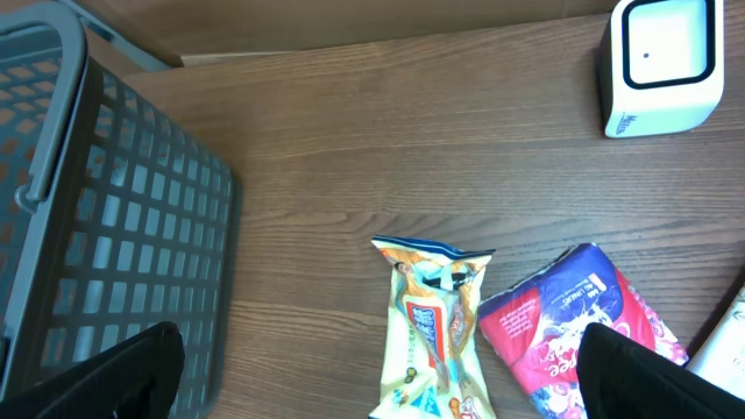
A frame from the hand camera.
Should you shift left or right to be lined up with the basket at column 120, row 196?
left
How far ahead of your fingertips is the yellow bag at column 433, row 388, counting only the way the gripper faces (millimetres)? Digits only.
197
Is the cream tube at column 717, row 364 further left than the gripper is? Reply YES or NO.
NO.
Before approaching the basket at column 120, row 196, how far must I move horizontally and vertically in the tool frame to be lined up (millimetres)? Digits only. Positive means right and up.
-223, -62
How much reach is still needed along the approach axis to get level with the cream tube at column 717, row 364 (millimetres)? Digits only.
155
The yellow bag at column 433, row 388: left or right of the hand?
right
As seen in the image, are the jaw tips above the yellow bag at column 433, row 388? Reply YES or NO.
YES.
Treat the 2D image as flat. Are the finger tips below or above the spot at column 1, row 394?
Above.
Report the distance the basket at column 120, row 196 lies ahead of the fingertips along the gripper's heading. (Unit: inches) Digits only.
9.1
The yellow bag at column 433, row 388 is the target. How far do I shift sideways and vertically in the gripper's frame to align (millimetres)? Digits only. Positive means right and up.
62, -263
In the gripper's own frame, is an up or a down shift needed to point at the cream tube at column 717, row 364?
down
